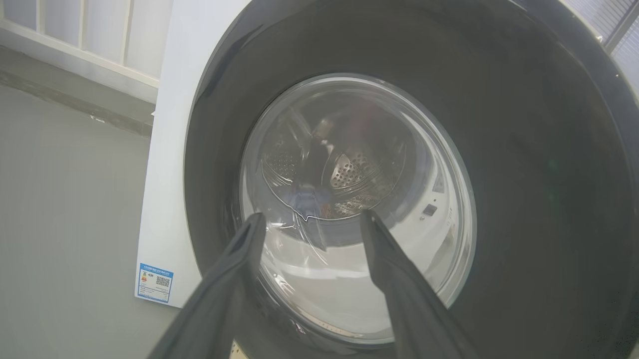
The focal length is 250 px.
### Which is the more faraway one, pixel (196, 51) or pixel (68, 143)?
pixel (68, 143)

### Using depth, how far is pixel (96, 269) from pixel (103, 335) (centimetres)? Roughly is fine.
16 centimetres

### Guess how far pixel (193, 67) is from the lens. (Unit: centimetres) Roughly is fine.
31 centimetres

